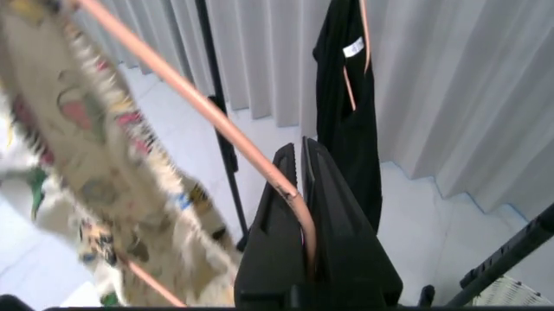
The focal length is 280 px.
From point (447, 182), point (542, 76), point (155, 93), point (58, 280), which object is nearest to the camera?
point (542, 76)

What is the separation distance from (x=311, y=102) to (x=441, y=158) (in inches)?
27.63

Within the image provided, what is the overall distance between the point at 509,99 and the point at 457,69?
0.202 metres

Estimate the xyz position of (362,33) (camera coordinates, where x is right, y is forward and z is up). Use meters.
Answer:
(0.123, 0.398, 0.174)

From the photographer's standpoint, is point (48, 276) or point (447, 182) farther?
point (447, 182)

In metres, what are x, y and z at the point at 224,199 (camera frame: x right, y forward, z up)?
(-0.257, 1.394, -0.223)

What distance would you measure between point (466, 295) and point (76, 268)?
4.540 ft

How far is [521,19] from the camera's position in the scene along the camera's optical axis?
2.805 feet

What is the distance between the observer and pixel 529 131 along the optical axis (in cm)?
102.1

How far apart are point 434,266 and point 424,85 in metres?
0.755

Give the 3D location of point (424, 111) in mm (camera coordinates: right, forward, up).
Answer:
(654, 1223, 188)

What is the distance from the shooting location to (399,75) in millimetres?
1140

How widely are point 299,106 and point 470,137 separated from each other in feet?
2.797

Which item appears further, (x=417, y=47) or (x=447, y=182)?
(x=447, y=182)

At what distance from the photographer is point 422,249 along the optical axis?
1.197 metres

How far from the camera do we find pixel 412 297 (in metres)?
1.062

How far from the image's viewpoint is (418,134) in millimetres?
1304

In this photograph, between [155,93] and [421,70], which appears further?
[155,93]

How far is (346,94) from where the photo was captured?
45.3 cm

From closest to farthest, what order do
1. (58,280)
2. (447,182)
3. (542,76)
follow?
1. (542,76)
2. (58,280)
3. (447,182)

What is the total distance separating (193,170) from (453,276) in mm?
1304

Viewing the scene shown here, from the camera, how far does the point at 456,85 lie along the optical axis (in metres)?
1.072

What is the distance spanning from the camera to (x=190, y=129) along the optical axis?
1.768 meters
